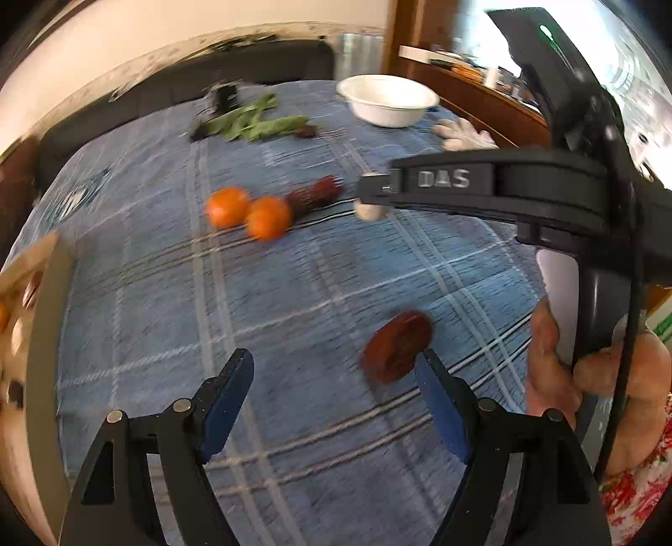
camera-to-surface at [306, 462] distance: 10.1cm.
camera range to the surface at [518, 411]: 11.3cm.
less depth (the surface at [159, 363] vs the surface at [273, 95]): The surface at [159, 363].
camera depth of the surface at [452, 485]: 9.1cm.
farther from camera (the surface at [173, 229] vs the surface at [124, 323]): The surface at [173, 229].
